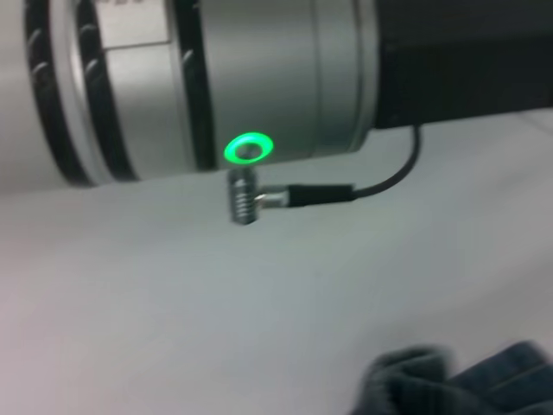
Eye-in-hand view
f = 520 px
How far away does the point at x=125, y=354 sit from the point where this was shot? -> 398mm, roughly.
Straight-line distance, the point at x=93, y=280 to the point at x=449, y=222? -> They're about 307mm apart.
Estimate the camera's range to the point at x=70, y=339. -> 423mm or so.
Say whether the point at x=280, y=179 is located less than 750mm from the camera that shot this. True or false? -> True
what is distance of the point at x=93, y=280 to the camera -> The point at x=93, y=280 sits about 466mm away.
